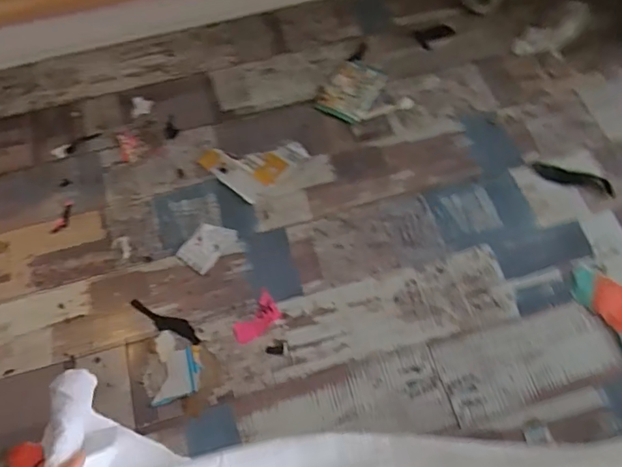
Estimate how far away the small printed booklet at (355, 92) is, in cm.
131.1
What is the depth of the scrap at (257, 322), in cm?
106.1
